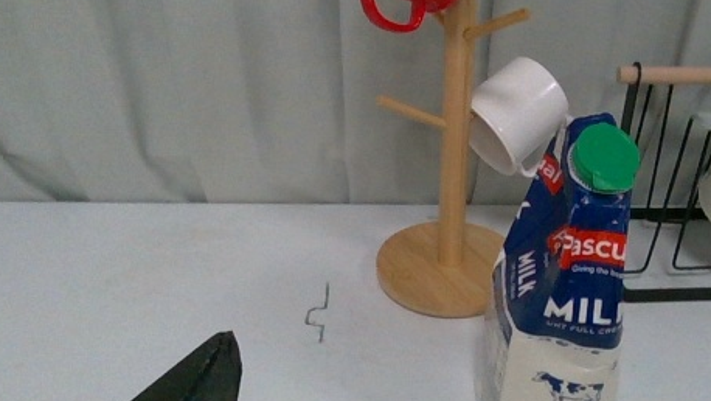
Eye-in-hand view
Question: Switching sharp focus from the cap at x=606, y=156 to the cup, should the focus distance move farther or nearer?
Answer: farther

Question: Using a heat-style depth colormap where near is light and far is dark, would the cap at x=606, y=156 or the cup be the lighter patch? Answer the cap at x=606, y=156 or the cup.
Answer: the cap

